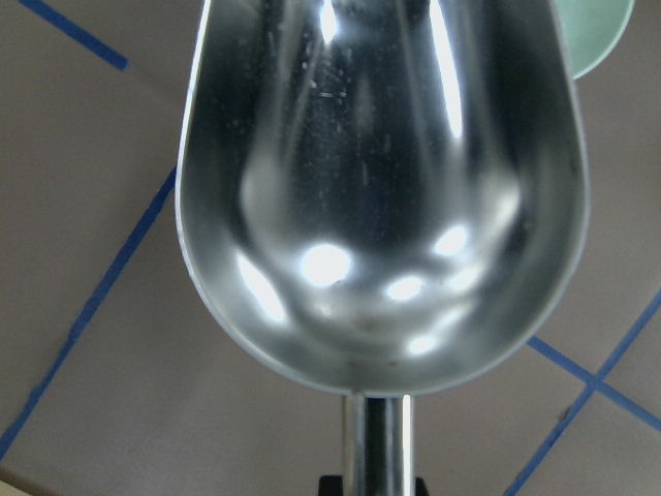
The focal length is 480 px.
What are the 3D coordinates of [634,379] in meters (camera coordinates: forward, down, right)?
(0.433, 0.121, 0.276)

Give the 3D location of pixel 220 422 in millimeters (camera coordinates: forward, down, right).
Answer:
(402, 148, -94)

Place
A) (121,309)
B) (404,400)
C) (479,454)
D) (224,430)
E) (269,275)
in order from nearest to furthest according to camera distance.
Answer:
(404,400), (269,275), (121,309), (224,430), (479,454)

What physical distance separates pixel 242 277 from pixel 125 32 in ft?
0.962

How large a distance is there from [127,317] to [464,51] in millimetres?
332

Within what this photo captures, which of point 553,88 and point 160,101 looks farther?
point 160,101

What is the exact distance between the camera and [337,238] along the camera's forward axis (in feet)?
0.456

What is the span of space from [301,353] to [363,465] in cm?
3.1

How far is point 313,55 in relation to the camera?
14.5 centimetres

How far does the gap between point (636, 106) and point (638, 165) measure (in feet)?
0.158

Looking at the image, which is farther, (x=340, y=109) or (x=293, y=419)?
(x=293, y=419)

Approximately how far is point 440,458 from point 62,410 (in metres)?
0.324

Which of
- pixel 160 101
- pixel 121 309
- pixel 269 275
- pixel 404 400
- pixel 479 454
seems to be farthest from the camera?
pixel 479 454

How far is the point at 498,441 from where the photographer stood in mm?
431

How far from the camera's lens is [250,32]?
0.143 metres

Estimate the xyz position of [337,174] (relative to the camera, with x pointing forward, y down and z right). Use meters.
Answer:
(0.140, -0.021, 0.002)

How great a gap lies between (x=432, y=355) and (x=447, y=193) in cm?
4.7

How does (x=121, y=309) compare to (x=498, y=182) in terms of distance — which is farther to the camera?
(x=121, y=309)

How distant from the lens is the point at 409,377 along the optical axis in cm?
11.9

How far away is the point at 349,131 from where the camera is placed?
0.140m

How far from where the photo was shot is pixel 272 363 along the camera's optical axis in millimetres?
124

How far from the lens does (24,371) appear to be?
0.379 metres

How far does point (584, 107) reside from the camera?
0.385m
